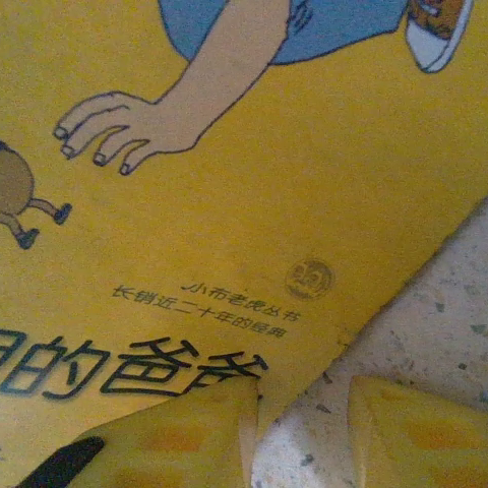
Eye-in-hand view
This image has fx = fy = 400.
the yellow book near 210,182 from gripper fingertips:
5 cm.
